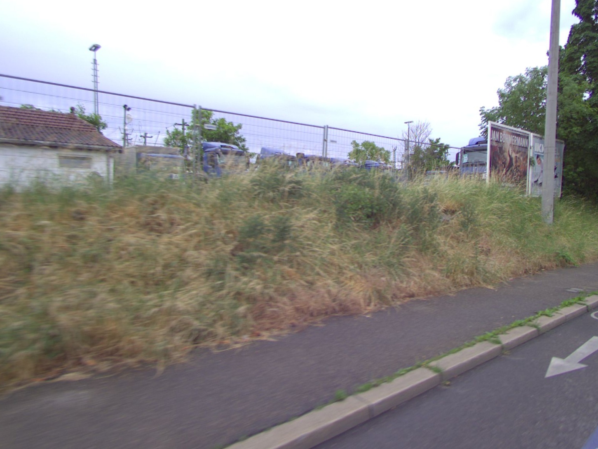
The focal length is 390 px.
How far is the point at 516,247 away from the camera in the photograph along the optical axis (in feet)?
33.9

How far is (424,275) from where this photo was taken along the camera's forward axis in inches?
266

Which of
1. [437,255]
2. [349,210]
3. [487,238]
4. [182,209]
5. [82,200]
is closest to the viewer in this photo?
[82,200]

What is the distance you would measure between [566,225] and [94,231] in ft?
48.3

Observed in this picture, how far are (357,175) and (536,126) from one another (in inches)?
555

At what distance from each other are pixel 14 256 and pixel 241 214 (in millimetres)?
3182

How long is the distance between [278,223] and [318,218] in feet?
7.17

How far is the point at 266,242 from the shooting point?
5895mm

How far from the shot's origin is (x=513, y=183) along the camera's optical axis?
1331 centimetres

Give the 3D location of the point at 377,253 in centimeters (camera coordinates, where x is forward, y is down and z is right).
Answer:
(700, 52, 144)

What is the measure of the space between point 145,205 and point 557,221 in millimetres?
13660

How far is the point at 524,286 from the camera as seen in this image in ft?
24.1

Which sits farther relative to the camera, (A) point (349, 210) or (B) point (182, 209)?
(A) point (349, 210)

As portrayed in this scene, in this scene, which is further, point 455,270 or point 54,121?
point 54,121

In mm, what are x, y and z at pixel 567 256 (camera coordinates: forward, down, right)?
(10674, 889, 7645)

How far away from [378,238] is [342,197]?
1.11 m

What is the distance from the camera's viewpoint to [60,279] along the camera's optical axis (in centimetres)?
409

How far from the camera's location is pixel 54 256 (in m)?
4.55

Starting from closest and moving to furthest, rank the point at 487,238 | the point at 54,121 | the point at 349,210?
the point at 349,210 → the point at 487,238 → the point at 54,121

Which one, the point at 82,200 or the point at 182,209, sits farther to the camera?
the point at 182,209

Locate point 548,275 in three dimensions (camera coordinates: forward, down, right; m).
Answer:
(8.78, 1.14, 5.84)

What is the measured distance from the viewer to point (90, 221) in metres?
5.22

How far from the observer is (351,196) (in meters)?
8.10
